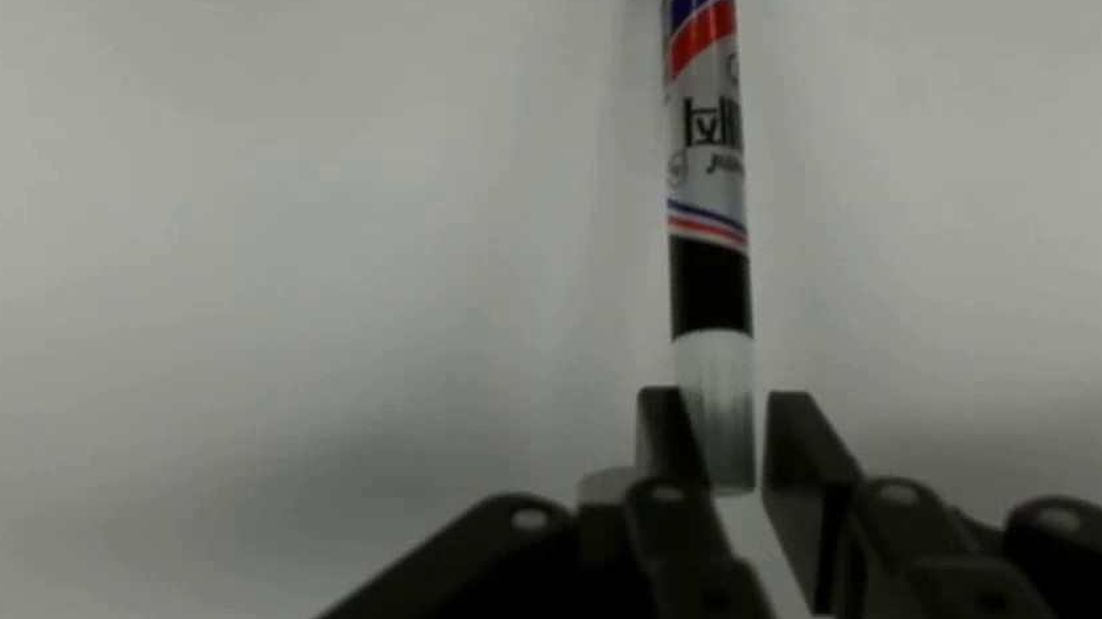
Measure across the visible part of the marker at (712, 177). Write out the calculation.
Real size ≈ 1.4 cm
Edges: (667, 179), (743, 176)
Size in pixels = √((743 − 667)² + (179 − 176)²) = 76 px
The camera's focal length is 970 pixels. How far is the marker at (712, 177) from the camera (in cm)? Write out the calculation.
Distance = focal length × real size / size in pixels = 970 × 1.4 / 76 = 17.9 cm
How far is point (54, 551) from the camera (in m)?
0.23
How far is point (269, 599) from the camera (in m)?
0.24
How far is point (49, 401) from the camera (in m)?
0.23
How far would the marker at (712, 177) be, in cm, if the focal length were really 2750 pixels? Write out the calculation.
Distance = focal length × real size / size in pixels = 2750 × 1.4 / 76 = 50.7 cm
